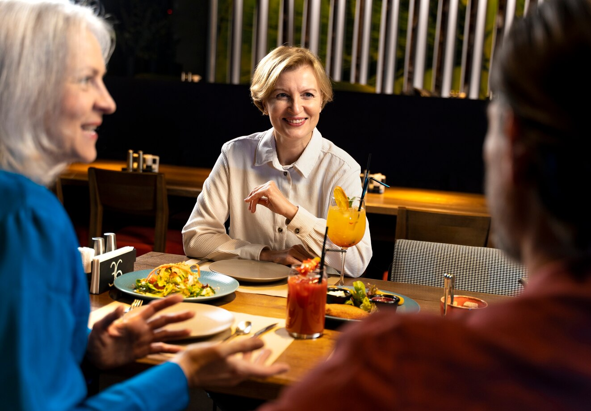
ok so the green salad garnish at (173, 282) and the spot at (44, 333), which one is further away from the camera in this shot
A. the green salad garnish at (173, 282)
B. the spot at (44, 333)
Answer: A
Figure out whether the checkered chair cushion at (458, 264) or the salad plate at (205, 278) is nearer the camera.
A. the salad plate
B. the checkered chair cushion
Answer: A
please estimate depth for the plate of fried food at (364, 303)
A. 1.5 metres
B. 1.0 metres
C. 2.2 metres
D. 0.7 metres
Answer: C
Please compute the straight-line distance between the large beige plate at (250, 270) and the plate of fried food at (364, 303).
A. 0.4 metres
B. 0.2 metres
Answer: A
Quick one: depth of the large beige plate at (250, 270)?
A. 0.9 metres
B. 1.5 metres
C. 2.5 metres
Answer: C
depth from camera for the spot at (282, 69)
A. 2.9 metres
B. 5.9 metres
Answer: A
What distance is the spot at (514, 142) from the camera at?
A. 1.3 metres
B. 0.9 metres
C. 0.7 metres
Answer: A
